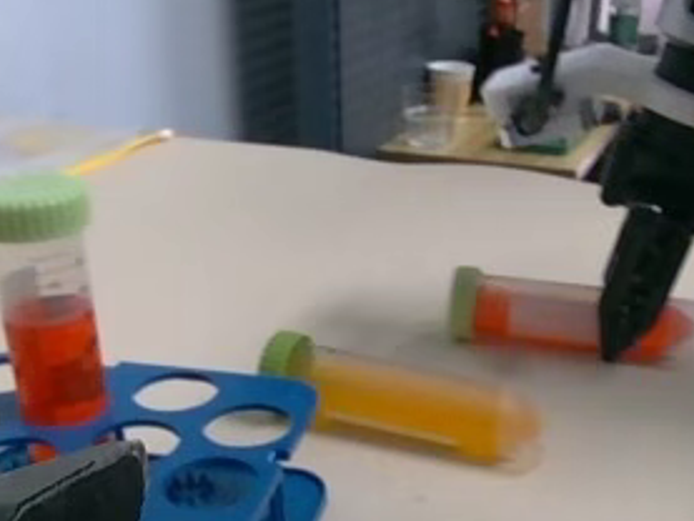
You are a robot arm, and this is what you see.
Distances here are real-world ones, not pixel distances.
distance the point at column 179, row 371 to the point at column 672, row 139	0.219 metres
depth of the point at column 11, row 169	0.764 metres
more distant: the point at column 667, row 349 or the point at column 610, row 509	The point at column 667, row 349
the point at column 672, row 139 range from camera	0.408 metres
the point at column 281, row 422–the point at column 675, row 517 distance	0.143 metres
measured distance the point at column 667, row 349 to the point at column 11, row 169	0.514 metres
